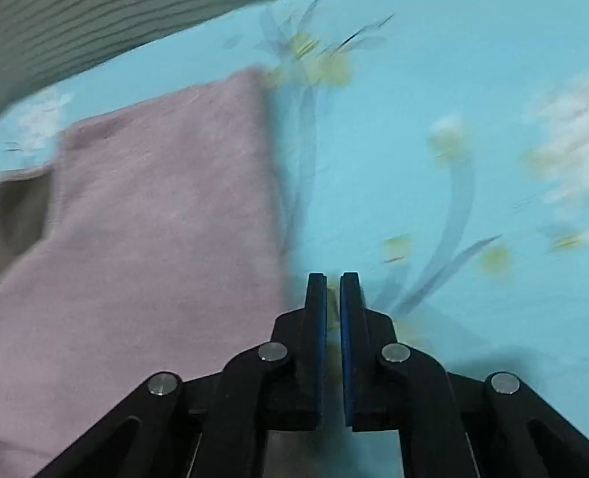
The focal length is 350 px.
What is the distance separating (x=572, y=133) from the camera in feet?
0.379

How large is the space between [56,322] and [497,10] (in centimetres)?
32.7

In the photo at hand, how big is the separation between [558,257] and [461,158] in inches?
2.29

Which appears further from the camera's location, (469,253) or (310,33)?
(310,33)

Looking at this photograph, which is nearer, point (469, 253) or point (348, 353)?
point (348, 353)

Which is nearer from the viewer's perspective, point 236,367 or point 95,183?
point 236,367

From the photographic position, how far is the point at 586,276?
102mm

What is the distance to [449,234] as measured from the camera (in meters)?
0.127

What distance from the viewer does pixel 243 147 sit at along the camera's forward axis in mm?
153

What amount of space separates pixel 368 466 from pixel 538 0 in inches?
10.03

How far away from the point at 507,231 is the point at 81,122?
0.267 metres

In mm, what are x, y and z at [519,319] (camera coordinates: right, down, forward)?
(81, 33, 109)

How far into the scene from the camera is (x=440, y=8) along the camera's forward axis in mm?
156

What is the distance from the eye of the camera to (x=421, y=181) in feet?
0.446

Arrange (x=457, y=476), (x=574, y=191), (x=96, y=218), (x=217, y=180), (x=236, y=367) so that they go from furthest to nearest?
(x=96, y=218) → (x=217, y=180) → (x=574, y=191) → (x=236, y=367) → (x=457, y=476)

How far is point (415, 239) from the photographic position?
0.131 meters

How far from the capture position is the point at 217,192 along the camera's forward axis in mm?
154

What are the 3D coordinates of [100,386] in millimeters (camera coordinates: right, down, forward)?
(-110, 86, 167)

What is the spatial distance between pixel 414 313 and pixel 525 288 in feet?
0.144

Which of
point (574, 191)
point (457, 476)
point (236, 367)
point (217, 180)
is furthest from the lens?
point (217, 180)

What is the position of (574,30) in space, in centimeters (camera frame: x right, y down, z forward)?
(15.3, -11.2, 12.4)

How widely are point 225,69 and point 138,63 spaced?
0.085 meters

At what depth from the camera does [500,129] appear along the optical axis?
0.129m
